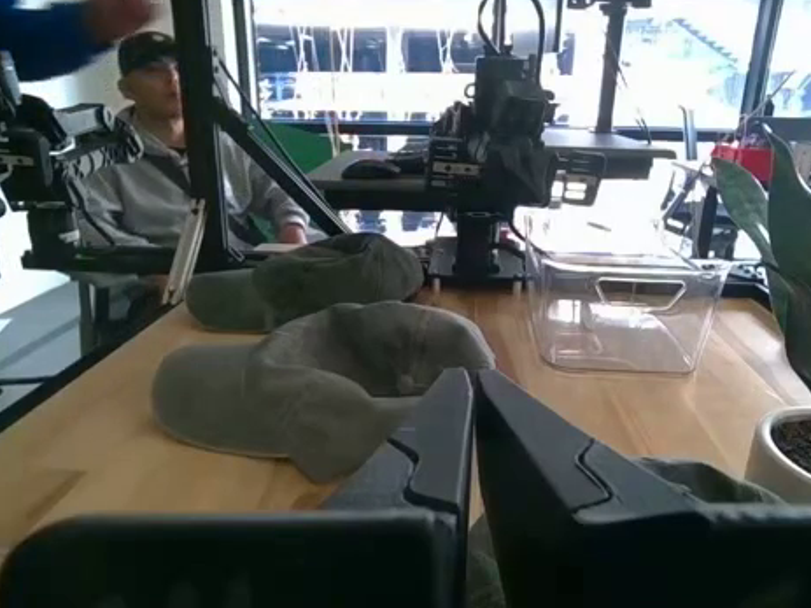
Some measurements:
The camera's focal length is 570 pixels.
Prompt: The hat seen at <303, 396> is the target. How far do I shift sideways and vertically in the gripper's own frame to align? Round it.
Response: Move the gripper 0.10 m to the left and 0.15 m down.

